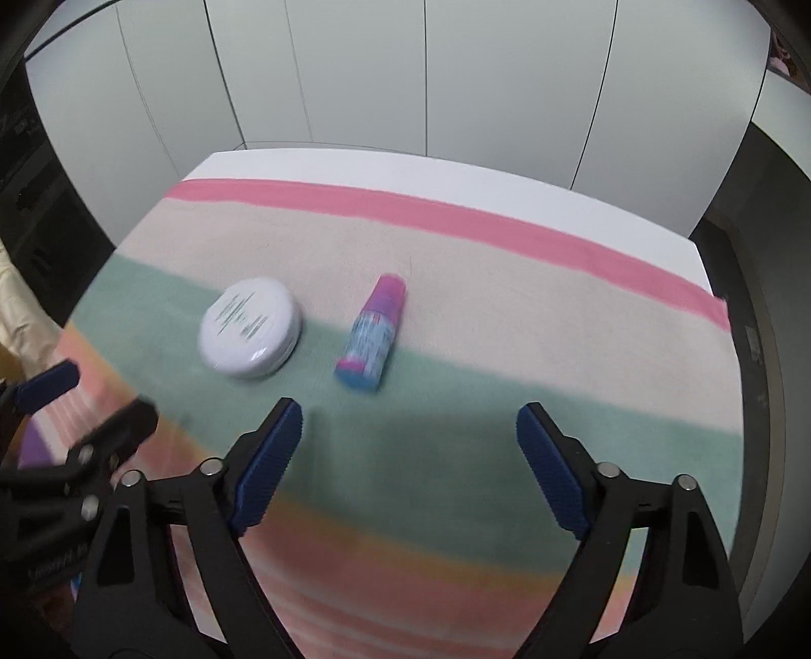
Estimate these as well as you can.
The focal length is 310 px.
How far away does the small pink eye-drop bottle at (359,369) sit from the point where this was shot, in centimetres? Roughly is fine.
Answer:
13 centimetres.
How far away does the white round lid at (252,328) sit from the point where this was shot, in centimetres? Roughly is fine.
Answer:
14 centimetres.
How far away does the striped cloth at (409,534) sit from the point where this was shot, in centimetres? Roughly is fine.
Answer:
10 centimetres.
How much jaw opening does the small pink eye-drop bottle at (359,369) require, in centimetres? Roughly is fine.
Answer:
2 centimetres.
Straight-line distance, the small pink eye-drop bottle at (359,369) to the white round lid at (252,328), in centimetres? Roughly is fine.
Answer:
6 centimetres.
